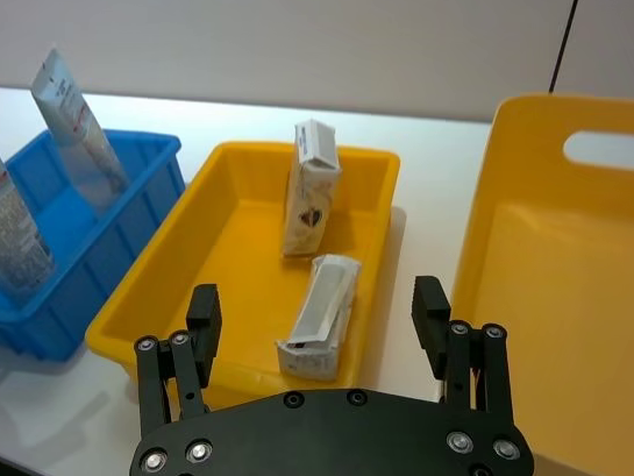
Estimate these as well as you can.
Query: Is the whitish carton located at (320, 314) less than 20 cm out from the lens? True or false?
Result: False
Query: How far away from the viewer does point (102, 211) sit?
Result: 45.3 cm
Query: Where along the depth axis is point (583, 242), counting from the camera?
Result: 41.5 cm
